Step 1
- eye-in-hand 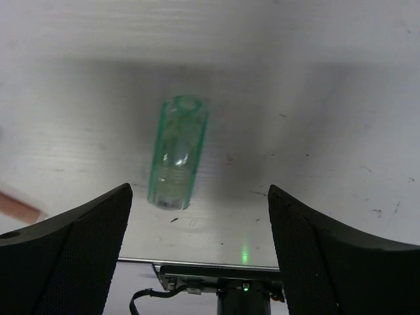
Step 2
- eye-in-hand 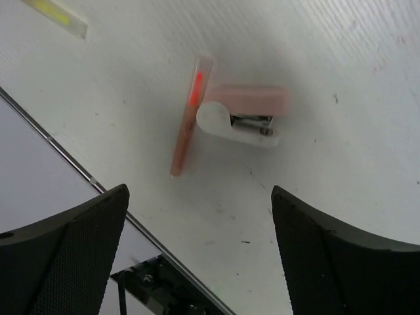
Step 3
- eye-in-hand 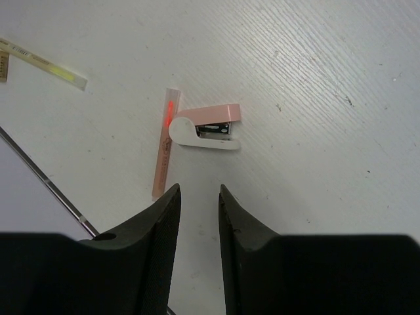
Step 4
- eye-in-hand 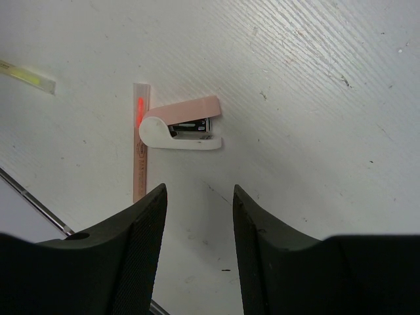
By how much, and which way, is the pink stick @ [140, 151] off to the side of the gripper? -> Left by 6 cm
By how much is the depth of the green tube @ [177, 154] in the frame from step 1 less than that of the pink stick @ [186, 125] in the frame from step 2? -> 9 cm
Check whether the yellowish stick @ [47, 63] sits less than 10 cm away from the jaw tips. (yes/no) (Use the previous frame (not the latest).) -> No
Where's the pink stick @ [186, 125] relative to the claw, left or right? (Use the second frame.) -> Left
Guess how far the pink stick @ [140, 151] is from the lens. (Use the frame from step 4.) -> 24 cm
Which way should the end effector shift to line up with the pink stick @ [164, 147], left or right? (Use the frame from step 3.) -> Left
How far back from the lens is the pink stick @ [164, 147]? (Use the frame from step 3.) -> 26 cm
